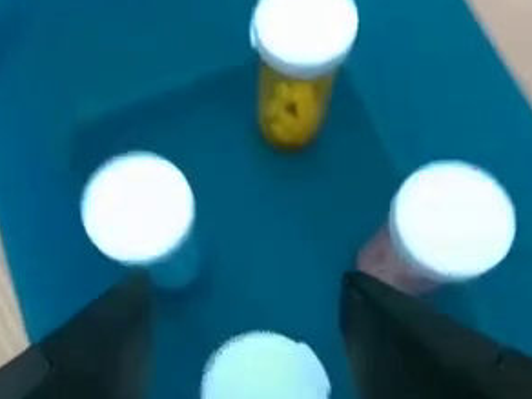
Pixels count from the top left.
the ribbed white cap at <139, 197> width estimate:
0.027 m
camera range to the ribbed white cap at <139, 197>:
0.138 m
